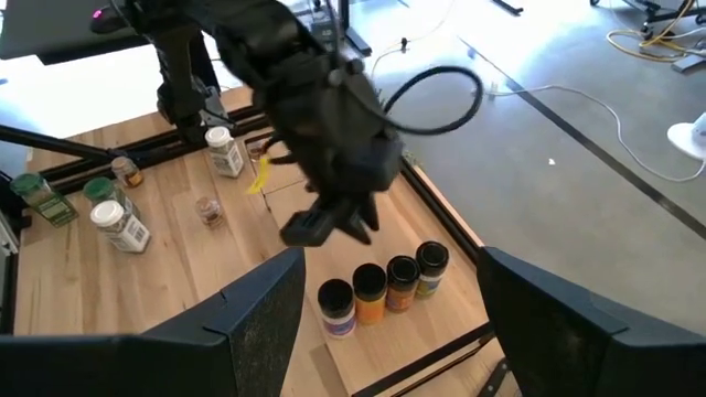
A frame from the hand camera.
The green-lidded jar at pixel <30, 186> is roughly 0.049 metres across.
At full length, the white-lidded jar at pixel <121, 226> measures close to 0.112 metres.
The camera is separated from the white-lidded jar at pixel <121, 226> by 0.588 metres.
